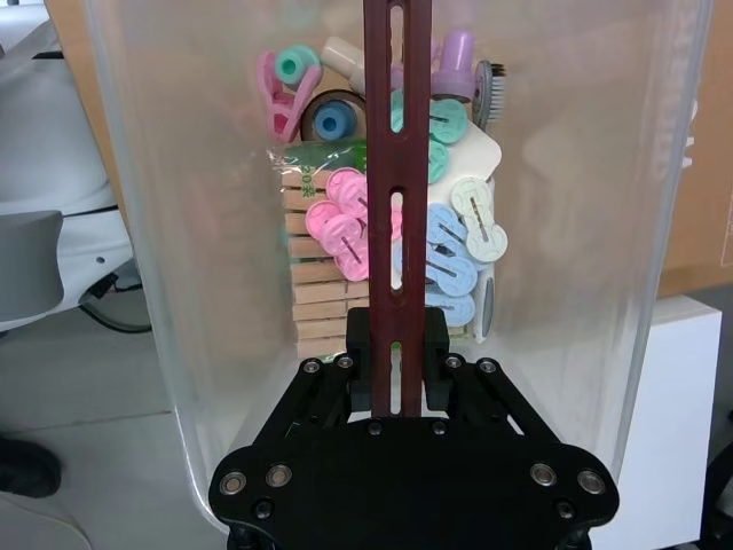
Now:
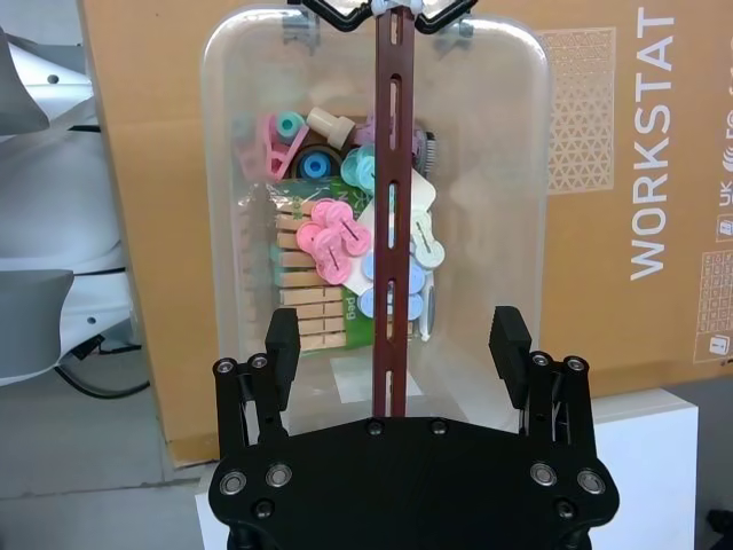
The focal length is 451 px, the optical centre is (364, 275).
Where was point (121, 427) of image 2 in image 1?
[152, 359]
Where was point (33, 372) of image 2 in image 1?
[36, 315]
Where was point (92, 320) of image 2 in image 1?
[101, 259]
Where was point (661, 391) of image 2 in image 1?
[684, 298]
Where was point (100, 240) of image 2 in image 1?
[89, 177]
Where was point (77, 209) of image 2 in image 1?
[60, 146]
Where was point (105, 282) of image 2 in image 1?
[103, 221]
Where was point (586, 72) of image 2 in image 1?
out of view
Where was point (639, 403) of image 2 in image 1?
[658, 313]
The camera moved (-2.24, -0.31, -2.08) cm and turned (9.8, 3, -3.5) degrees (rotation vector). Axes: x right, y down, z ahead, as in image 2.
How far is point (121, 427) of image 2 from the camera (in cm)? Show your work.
In image 1: (152, 359)
Lens distortion: small
With the camera's turn undone = (152, 359) rotated by (-9.8, -3, 3.5) degrees = (104, 431)
Shift in x = 104 - 121 = -17 px
Pixels from centre = 104 - 364 = -260 px
Depth = (focal length × move right - pixels from centre × move ahead) / shift = (451 × (-2.24) - (-260) × (-2.08)) / (-17) = (-1010.24 - 540.8) / (-17) = -1551.04 / (-17) = 91.2 cm
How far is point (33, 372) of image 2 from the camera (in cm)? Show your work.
In image 1: (36, 315)
Lens distortion: small
With the camera's turn undone = (36, 315) rotated by (-9.8, -3, 3.5) degrees = (-16, 375)
Shift in x = -16 - 33 = -49 px
Pixels from centre = -16 - 364 = -380 px
Depth = (focal length × move right - pixels from centre × move ahead) / shift = (451 × (-2.24) - (-380) × (-2.08)) / (-49) = (-1010.24 - 790.4) / (-49) = -1800.64 / (-49) = 36.7 cm
